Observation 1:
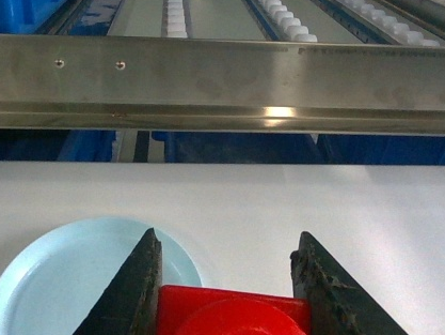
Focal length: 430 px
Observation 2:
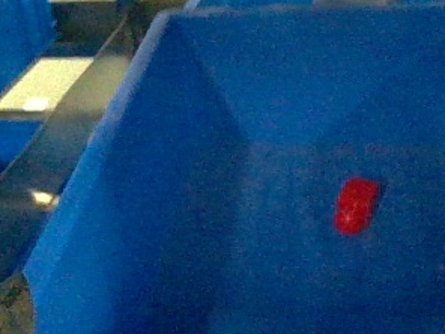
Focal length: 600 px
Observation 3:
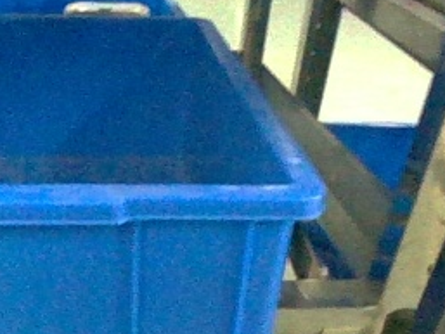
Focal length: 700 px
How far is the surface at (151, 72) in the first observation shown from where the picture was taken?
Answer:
39.3 centimeters
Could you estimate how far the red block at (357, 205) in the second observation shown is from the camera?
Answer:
57.9 centimeters
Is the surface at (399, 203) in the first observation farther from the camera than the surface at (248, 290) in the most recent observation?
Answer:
yes
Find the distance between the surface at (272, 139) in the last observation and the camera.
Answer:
47.4 centimeters
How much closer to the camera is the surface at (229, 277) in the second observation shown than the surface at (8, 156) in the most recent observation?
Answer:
27.6 centimeters
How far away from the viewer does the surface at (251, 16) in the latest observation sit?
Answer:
122.2 centimeters
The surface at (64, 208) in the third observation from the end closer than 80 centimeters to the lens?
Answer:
yes
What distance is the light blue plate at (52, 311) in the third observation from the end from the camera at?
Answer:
35.9 centimeters
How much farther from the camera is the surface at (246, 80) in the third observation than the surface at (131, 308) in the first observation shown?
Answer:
54.3 centimeters
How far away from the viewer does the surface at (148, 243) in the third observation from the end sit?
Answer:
8.6 centimeters
